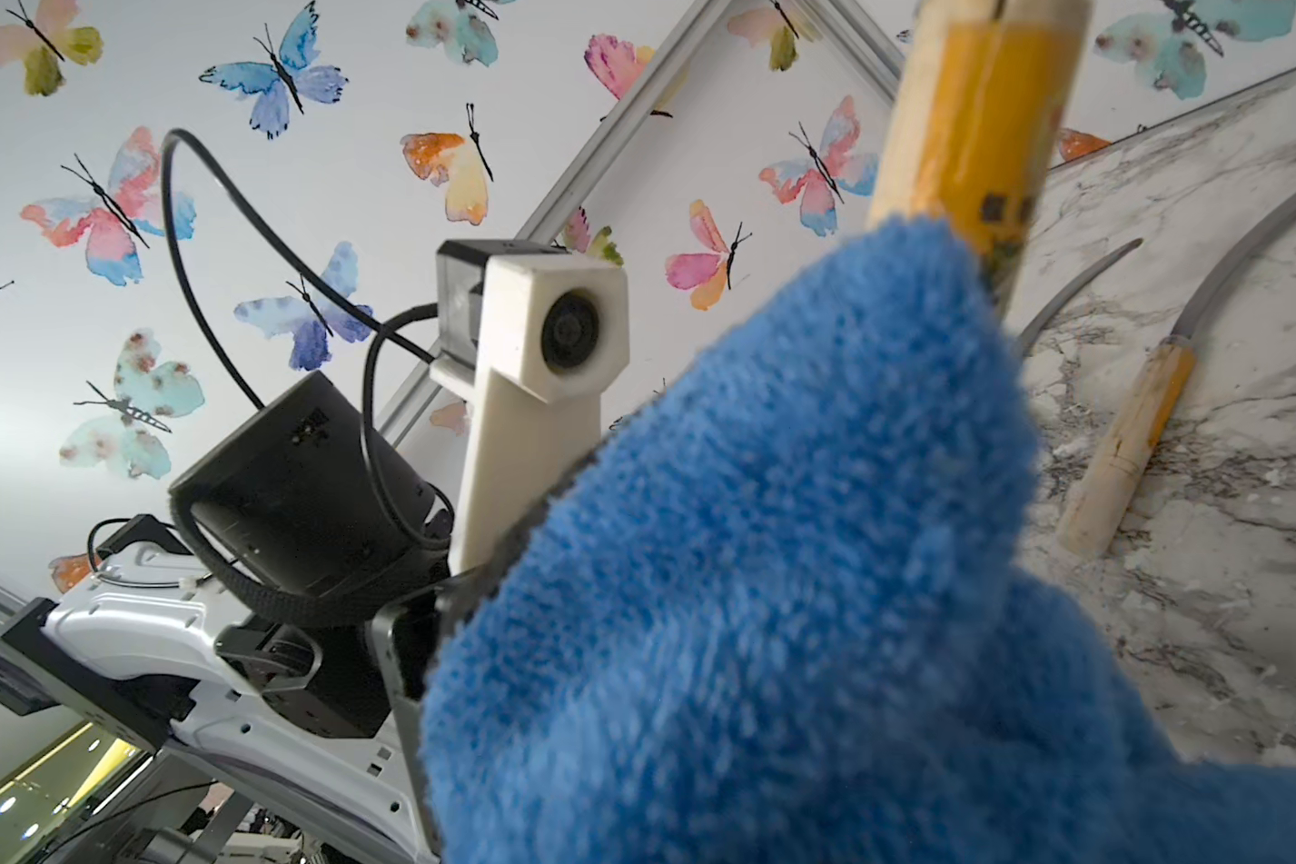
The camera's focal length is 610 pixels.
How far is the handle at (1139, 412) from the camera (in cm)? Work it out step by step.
Actual size ≈ 13.7 cm
Edge pixels: (1074, 552), (1175, 336)
Apparent size = sqrt((1175 - 1074)^2 + (552 - 336)^2) = 238 px
Depth = focal length * actual size / apparent size = 610 * 13.7 / 238 = 35.1 cm
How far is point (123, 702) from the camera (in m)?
0.337
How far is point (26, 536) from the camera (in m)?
0.622
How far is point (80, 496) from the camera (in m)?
0.634
